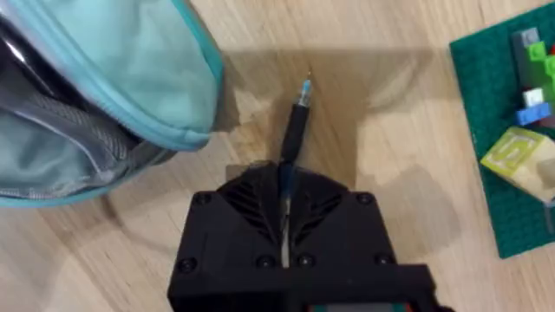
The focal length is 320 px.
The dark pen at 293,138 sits 20 cm from the camera.
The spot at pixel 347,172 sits 21 cm from the camera.
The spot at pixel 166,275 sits 23 cm from the camera.
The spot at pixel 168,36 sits 13 cm from the camera.
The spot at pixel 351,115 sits 20 cm from the camera.
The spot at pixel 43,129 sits 14 cm from the camera.
